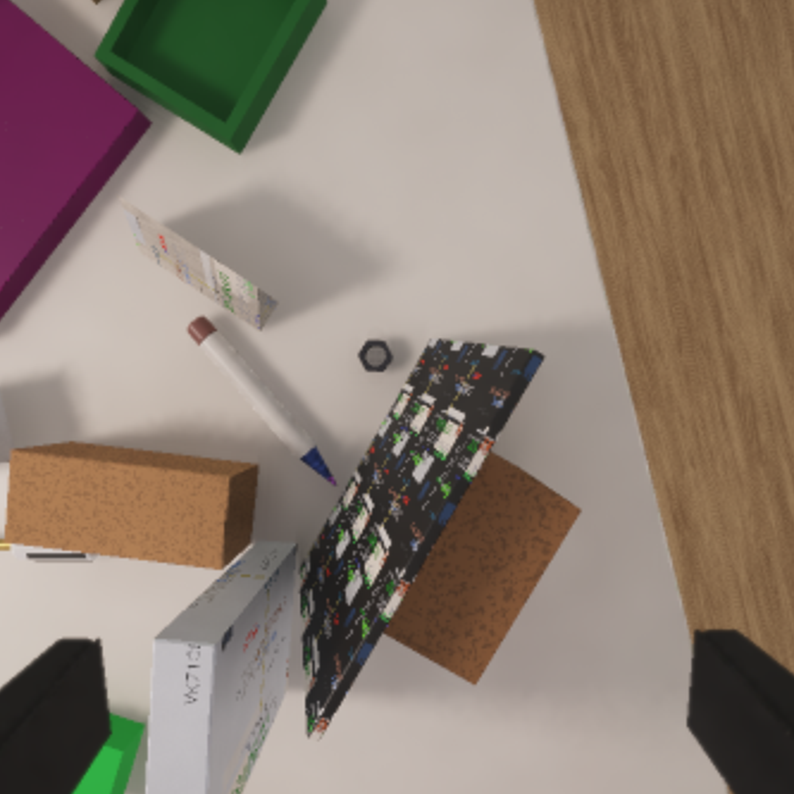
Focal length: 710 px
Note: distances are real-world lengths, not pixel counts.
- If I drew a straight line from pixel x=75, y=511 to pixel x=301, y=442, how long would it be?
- approx. 11 centimetres
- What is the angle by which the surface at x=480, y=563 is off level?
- approx. 0°
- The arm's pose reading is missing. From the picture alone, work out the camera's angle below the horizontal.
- approx. 89°
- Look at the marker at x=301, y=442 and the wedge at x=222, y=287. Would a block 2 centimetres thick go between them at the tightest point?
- no
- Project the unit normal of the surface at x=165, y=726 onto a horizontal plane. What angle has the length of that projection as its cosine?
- approx. 90°
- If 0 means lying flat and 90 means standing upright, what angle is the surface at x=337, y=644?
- approx. 78°
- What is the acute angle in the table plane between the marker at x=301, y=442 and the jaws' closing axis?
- approx. 50°
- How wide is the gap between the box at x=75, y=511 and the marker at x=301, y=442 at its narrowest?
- approx. 2 centimetres
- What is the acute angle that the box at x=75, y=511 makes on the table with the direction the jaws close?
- approx. 8°
